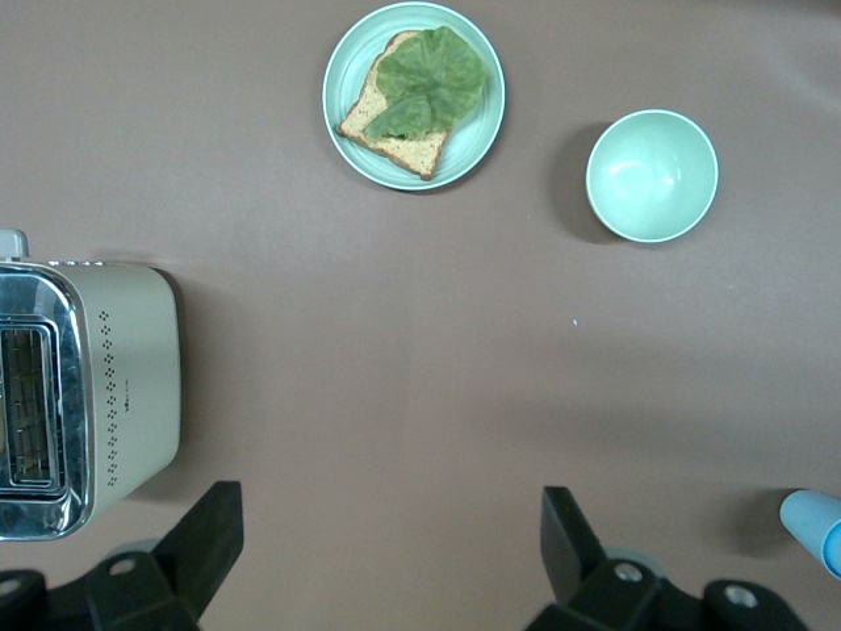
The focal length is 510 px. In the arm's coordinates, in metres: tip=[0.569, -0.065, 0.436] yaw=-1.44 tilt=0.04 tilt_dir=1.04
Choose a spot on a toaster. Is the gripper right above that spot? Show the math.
Toaster: at (88, 327)
Going straight down, the gripper lands at: (428, 350)
Gap right in the image ≈ -0.302 m
Gap up in the image ≈ 0.042 m
Image right, in the arm's axes = (cos(yaw), sin(yaw)) = (cos(-1.44), sin(-1.44)) = (0.130, -0.991)
Image up, in the arm's axes = (-sin(yaw), cos(yaw)) = (0.991, 0.130)
Move = gap right * image right + gap up * image up = -0.302 * (0.130, -0.991) + 0.042 * (0.991, 0.130) = (0.002, 0.305) m
New position = tip + move = (0.569, -0.065) + (0.002, 0.305) = (0.571, 0.240) m
Length of the move = sqrt(0.002^2 + 0.305^2) = 0.305 m
Lined up (within 0.02 m)? 0.305 >= 0.02, so no
